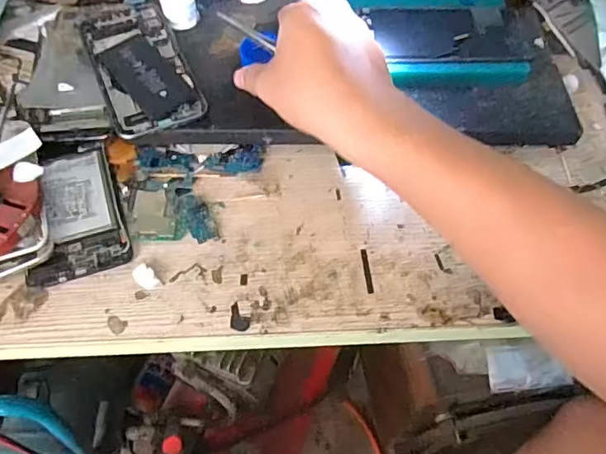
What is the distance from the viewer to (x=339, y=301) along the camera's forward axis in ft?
1.228

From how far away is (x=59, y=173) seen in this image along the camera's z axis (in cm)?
41.6

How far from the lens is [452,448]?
2.611 feet

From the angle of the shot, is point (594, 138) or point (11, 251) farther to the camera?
point (594, 138)

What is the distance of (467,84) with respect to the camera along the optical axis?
44.9cm

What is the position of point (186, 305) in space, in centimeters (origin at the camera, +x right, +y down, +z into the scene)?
(-8.1, 5.4, 37.1)

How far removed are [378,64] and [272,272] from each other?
161 mm

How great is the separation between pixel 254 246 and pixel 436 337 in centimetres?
14.4

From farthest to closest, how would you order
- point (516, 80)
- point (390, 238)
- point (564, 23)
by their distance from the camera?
point (564, 23) > point (516, 80) > point (390, 238)

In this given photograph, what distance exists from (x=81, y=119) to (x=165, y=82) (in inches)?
2.98

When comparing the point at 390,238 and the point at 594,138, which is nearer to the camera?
the point at 390,238

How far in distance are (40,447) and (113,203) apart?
1.653 ft

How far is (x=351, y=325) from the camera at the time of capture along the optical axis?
365 millimetres

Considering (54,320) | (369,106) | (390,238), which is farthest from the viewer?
(390,238)

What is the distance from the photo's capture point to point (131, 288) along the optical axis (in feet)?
1.232

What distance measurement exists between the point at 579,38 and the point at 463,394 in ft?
1.413

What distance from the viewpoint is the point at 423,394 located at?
2.286 ft

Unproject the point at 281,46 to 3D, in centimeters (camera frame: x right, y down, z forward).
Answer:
(-1.5, -12.2, 36.2)

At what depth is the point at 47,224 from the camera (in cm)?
38.5

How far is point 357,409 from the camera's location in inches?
40.95

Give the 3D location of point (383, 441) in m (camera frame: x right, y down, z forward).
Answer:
(0.152, 0.405, 1.012)

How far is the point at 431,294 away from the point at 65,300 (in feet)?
0.837

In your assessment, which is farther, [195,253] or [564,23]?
[564,23]
